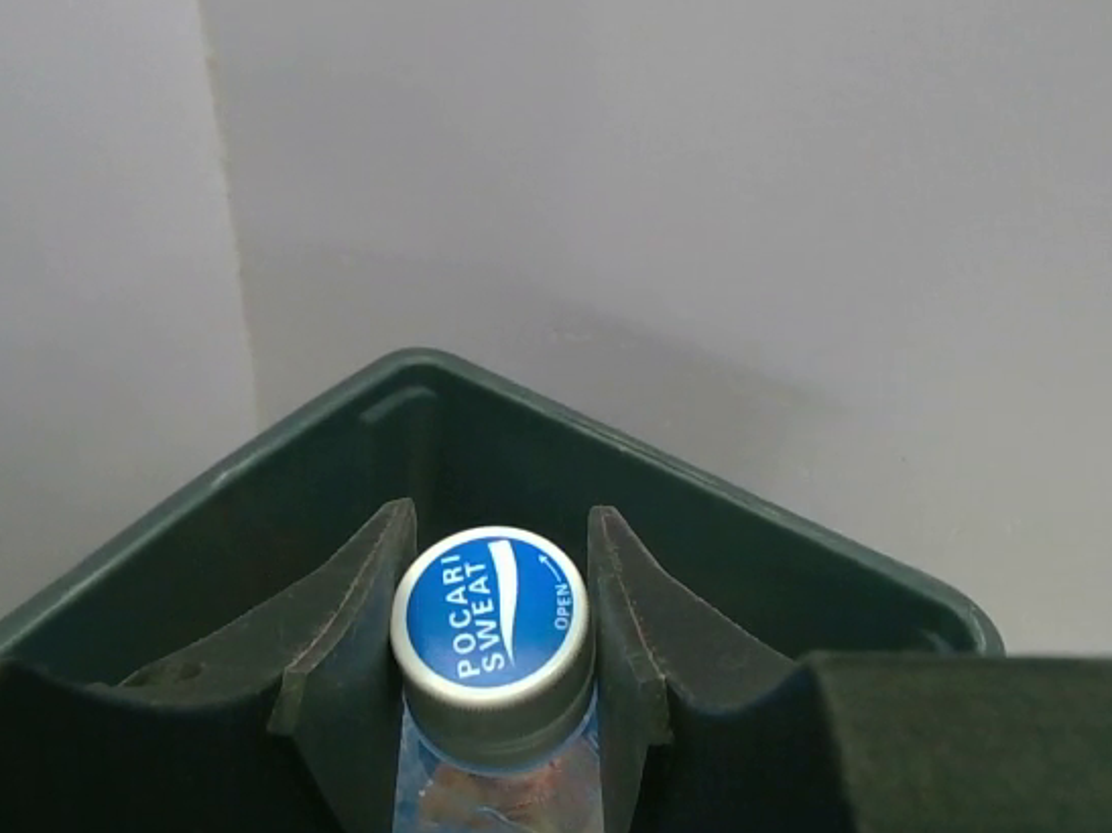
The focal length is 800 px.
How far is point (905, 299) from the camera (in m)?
0.356
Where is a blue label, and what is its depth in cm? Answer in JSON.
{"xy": [488, 608], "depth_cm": 11.9}
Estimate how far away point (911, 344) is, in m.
0.366
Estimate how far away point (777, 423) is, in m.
0.418
